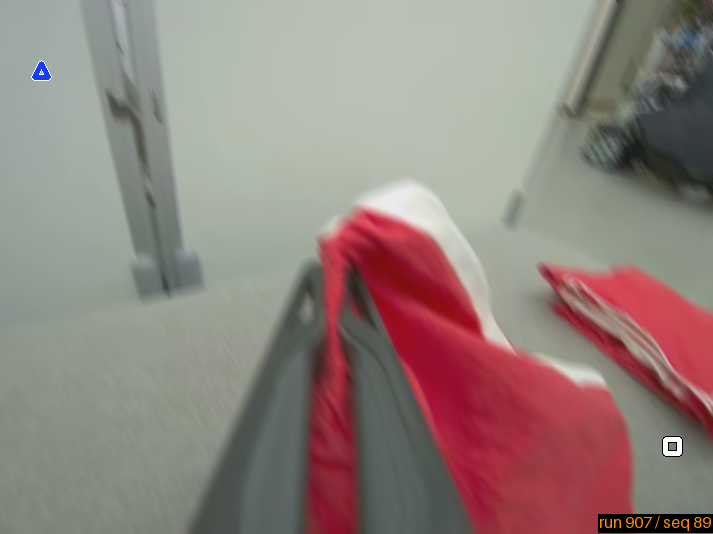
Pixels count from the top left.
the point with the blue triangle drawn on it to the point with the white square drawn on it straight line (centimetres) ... 73
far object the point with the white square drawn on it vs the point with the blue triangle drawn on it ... point with the blue triangle drawn on it
